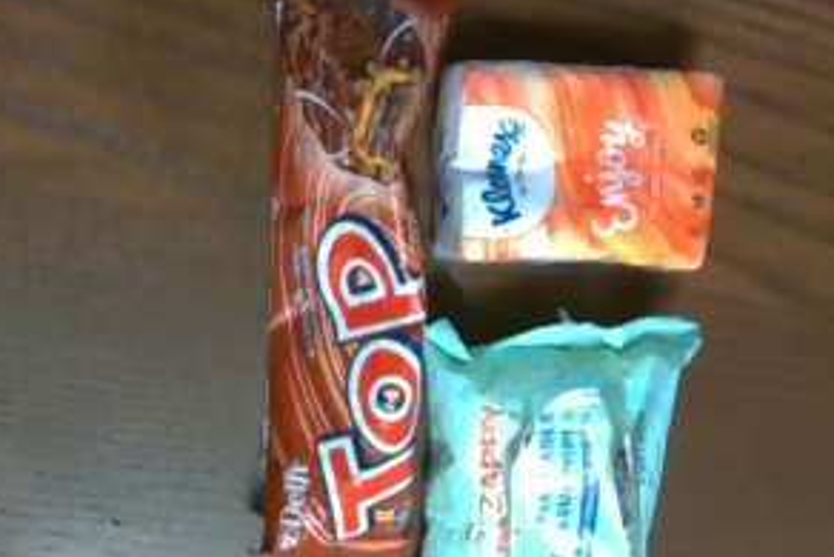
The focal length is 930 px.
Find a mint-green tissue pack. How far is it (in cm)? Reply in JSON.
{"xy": [549, 401], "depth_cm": 25.5}
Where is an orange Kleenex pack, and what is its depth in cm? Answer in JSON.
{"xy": [572, 144], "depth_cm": 24.3}
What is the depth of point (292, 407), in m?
0.256
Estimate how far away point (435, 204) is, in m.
0.255
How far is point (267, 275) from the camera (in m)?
0.263
